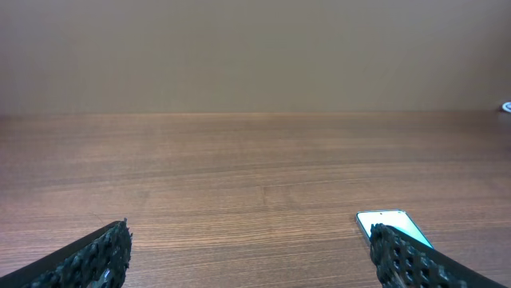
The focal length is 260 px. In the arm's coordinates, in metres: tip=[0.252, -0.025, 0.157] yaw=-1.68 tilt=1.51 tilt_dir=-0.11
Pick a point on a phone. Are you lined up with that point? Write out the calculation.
Phone: pixel (394, 218)
Going straight down, the gripper lands: below the picture
Gap right in the picture ≈ 0.187 m
Gap up in the picture ≈ 0.175 m
Picture right, in the arm's axes = (cos(yaw), sin(yaw)) = (cos(-1.68), sin(-1.68)) = (-0.109, -0.994)
Picture up, in the arm's axes = (-sin(yaw), cos(yaw)) = (0.994, -0.109)
Move = gap right × picture right + gap up × picture up = 0.187 × (-0.109, -0.994) + 0.175 × (0.994, -0.109) = (0.154, -0.205) m
Target = tip + move = (0.252, -0.025) + (0.154, -0.205) = (0.406, -0.230) m
Length of the move = √(0.154² + (-0.205)²) = 0.256 m
Lined up (within 0.02 m)? 0.256 ≥ 0.02, so no
